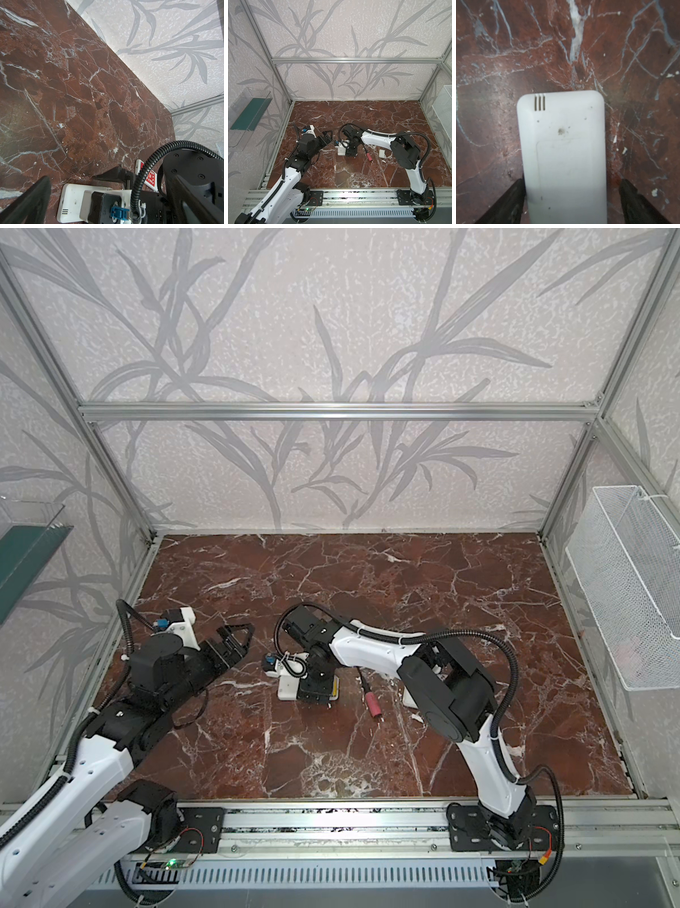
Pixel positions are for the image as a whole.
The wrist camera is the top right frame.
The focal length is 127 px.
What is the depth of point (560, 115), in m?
0.08
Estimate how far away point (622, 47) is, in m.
0.09
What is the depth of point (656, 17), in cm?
8.7
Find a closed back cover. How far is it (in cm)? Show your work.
Position in the image: (564, 174)
Edge pixels: (522, 159), (605, 157)
Size in pixels = sqrt((605 - 522)^2 + (159 - 157)^2) = 83 px
True size ≈ 5.3 cm
Distance = focal length * true size / size in pixels = 127 * 5.3 / 83 = 8.1 cm
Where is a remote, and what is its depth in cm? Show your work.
Position in the image: (563, 135)
Edge pixels: (522, 159), (605, 157)
Size in pixels = sqrt((605 - 522)^2 + (159 - 157)^2) = 83 px
True size ≈ 5.3 cm
Distance = focal length * true size / size in pixels = 127 * 5.3 / 83 = 8.1 cm
